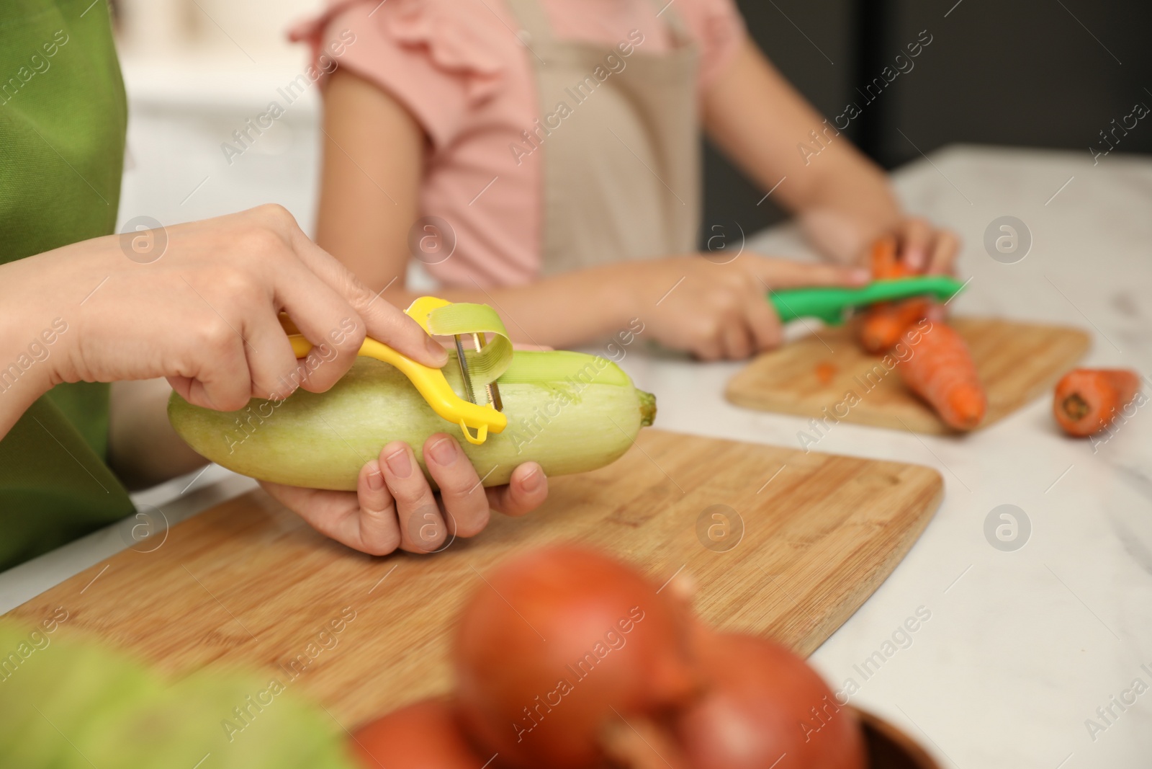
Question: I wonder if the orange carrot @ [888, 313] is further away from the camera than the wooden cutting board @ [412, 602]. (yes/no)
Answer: Yes

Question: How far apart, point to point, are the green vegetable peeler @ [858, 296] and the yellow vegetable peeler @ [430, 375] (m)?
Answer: My estimate is 0.327m.

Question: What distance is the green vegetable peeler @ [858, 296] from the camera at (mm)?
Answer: Around 845mm.

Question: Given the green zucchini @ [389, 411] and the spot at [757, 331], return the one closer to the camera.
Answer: The closer one is the green zucchini @ [389, 411].

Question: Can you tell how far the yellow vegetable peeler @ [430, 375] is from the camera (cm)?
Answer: Looks like 60.4cm.

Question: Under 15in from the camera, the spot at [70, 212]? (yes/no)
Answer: No

